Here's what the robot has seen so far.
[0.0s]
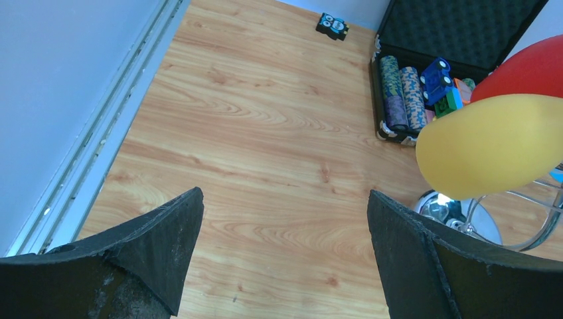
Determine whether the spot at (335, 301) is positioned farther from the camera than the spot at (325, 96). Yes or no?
no
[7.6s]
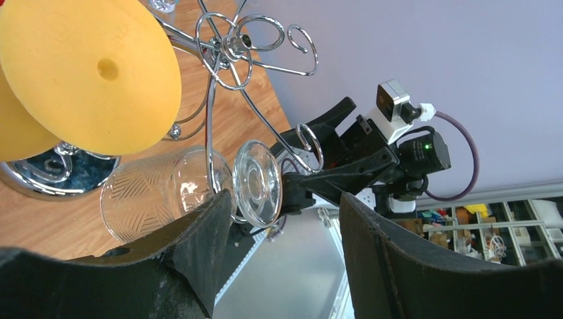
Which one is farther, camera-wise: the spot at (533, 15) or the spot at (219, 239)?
spot at (533, 15)
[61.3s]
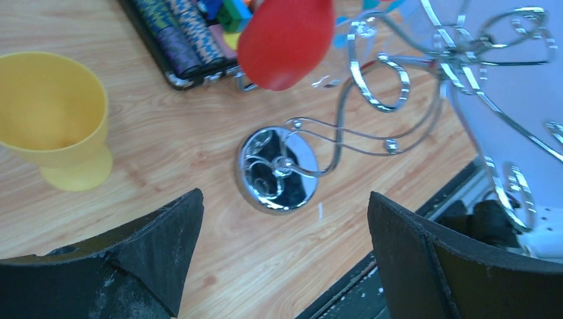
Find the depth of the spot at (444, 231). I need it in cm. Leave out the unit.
9.4
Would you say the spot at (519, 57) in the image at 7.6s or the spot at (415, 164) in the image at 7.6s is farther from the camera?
spot at (519, 57) in the image at 7.6s
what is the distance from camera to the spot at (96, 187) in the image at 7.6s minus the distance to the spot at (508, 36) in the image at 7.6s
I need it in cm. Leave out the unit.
-21.0
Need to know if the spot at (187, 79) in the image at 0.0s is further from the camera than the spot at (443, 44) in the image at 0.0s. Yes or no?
no
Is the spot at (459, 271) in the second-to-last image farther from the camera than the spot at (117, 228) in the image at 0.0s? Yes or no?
no
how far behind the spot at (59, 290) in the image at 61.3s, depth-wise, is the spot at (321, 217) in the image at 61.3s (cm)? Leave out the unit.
43.7
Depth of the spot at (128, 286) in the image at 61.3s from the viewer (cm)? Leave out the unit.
7.9
